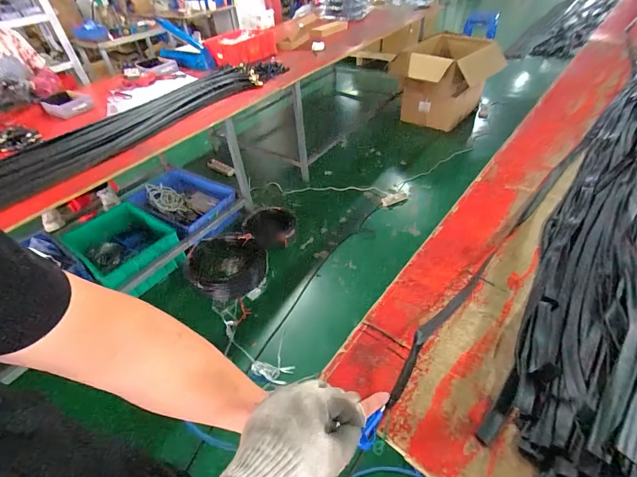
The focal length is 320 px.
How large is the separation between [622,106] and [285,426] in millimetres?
1511

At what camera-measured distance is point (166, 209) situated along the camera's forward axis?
6.819 feet

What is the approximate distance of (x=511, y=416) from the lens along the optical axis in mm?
509

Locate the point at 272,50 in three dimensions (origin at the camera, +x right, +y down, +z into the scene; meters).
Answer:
(-0.295, -1.188, 2.012)

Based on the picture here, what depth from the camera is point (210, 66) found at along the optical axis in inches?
83.88

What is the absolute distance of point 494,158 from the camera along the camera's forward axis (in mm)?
1030

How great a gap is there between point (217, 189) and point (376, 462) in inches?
65.17

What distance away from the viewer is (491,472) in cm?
46.8

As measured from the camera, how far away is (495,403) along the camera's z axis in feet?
1.725

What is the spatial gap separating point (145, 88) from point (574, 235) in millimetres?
2084

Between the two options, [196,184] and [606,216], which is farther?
[196,184]

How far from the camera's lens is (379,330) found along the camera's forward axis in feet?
2.057

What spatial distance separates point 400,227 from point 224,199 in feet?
3.528

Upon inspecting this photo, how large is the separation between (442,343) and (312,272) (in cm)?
116.2

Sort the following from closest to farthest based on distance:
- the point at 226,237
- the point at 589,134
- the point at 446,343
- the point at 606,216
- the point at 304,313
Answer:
1. the point at 446,343
2. the point at 606,216
3. the point at 589,134
4. the point at 304,313
5. the point at 226,237

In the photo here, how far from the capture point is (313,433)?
11.27 inches

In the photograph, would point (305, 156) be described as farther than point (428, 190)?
Yes

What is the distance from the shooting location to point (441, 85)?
2.367 m

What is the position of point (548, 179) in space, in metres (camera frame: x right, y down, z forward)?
(0.638, -0.166, 0.924)

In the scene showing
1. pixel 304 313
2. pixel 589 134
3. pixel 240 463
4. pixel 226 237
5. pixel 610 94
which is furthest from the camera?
pixel 226 237

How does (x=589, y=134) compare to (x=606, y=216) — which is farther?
(x=589, y=134)

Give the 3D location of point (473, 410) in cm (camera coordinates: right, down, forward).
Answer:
(24.1, 26.8, 52.3)

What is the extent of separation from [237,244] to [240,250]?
1.58 inches
